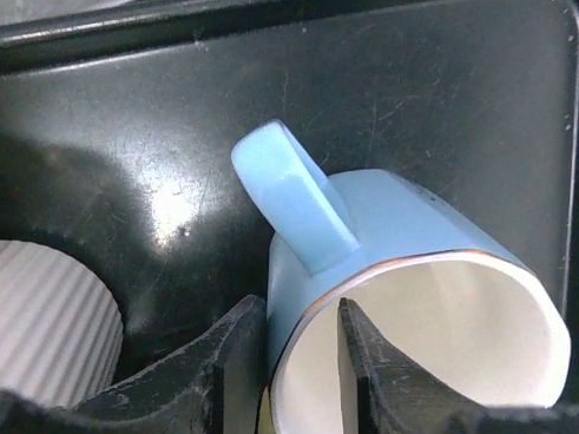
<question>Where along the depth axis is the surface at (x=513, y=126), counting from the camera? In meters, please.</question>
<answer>0.226 meters</answer>
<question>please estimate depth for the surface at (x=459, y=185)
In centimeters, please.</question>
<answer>23.4 centimeters</answer>
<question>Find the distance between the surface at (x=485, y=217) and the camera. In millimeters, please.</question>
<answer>242 millimeters</answer>
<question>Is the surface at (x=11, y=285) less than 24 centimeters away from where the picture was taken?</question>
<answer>yes</answer>
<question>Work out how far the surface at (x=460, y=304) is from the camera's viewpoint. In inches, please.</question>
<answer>6.6 inches</answer>
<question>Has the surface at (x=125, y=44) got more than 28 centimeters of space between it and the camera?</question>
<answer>no</answer>
